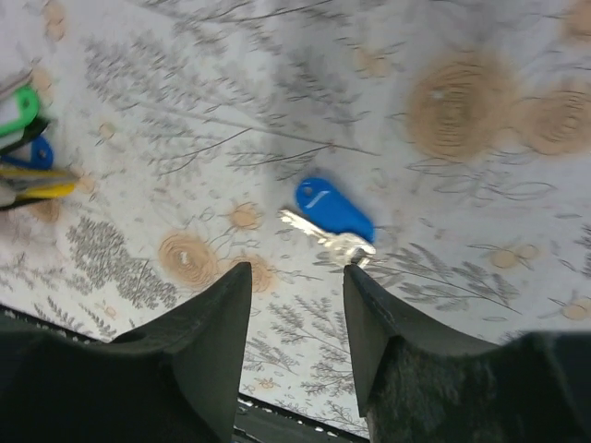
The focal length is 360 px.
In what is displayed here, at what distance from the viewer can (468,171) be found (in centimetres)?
16.3

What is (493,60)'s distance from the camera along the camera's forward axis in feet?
0.465

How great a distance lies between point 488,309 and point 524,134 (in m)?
0.094

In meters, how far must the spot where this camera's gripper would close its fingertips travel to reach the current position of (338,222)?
0.049

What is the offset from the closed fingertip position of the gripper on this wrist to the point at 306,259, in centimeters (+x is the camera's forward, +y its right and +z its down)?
(5.6, 0.5, 0.1)

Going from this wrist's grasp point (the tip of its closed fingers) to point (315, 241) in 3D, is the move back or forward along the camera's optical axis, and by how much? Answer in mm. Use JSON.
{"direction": "forward", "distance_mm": 49}

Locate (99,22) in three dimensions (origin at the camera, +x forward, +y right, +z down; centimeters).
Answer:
(17.1, -9.5, -9.7)

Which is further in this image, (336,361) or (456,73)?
(336,361)

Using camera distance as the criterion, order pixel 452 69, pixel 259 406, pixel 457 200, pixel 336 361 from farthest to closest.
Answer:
pixel 259 406
pixel 336 361
pixel 457 200
pixel 452 69

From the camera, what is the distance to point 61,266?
0.843 ft

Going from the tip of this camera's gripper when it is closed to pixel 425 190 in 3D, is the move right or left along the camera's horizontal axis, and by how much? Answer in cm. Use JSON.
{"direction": "right", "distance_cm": 6.1}

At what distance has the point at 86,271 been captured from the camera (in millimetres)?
253

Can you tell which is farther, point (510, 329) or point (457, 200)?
point (510, 329)

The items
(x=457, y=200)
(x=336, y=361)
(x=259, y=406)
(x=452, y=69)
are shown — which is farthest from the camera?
(x=259, y=406)

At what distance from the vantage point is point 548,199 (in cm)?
16.1

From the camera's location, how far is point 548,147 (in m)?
0.151

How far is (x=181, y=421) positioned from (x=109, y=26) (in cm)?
18.1

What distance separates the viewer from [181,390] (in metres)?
0.061

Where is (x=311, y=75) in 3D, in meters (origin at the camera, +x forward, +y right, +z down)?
(0.160, 0.006, -0.067)

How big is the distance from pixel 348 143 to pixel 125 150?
12.4 cm

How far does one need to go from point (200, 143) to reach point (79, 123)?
0.073 metres

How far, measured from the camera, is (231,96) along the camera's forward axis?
0.173 meters

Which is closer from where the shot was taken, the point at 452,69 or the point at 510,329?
the point at 452,69

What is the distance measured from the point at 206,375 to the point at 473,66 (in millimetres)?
148

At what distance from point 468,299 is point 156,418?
0.177 meters

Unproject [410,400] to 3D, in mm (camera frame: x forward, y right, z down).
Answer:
(60, 19, 29)

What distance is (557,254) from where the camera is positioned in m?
0.171
